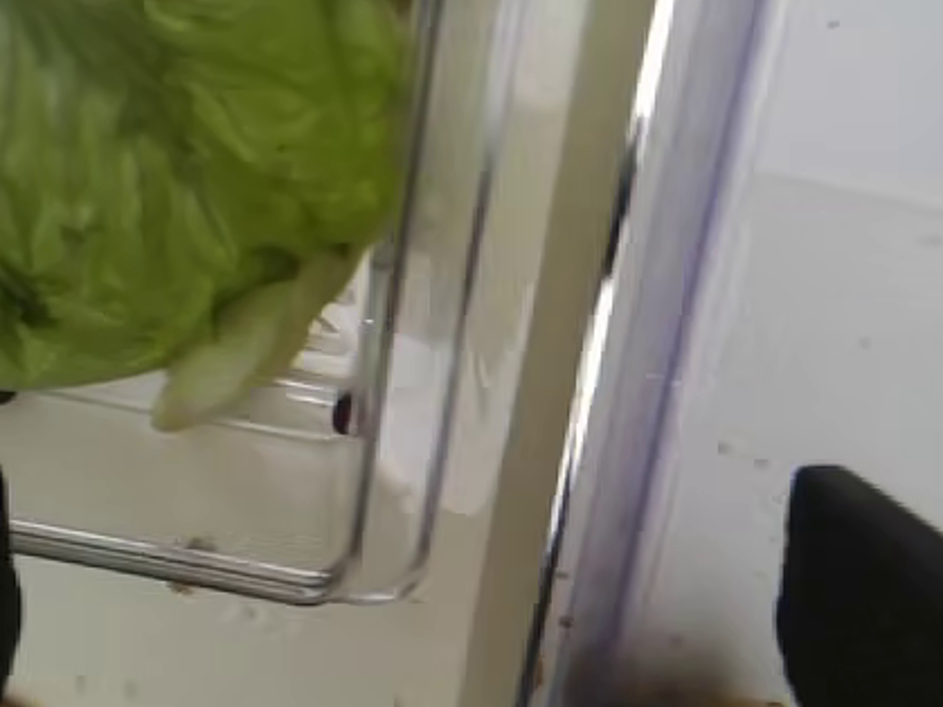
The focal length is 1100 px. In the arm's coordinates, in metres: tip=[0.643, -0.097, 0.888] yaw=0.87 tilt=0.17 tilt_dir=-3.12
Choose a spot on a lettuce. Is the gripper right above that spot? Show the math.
Lettuce: at (122, 120)
Going straight down, the gripper lands at: (456, 276)
Gap right in the picture ~ -0.058 m
Gap up in the picture ~ 0.035 m
Picture right, in the arm's axes = (cos(yaw), sin(yaw)) = (cos(0.87), sin(0.87)) = (0.645, 0.764)
Picture up, in the arm's axes = (-sin(yaw), cos(yaw)) = (-0.764, 0.645)
Move = gap right * picture right + gap up * picture up = -0.058 * (0.645, 0.764) + 0.035 * (-0.764, 0.645) = (-0.064, -0.022) m
Goal = tip + move = (0.643, -0.097) + (-0.064, -0.022) = (0.579, -0.119) m
Length of the move = sqrt((-0.064)**2 + (-0.022)**2) = 0.068 m
Lined up (within 0.02 m)? 0.068 >= 0.02, so no
